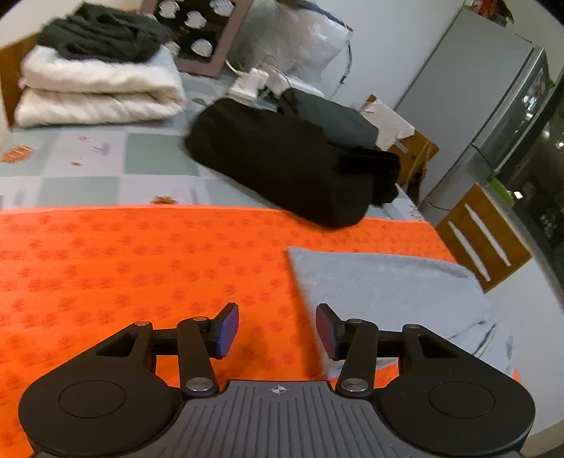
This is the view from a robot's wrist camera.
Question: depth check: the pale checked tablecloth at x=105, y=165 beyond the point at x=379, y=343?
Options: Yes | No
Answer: Yes

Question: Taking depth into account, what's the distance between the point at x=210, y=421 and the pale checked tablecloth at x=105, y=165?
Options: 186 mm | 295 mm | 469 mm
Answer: 295 mm

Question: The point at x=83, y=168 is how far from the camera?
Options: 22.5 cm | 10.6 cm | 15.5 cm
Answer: 22.5 cm

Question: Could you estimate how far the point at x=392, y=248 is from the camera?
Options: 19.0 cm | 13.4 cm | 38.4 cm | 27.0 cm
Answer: 38.4 cm

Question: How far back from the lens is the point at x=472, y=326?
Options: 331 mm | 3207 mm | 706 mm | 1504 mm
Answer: 331 mm

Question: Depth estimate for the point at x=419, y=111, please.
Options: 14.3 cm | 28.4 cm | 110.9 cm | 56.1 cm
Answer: 110.9 cm

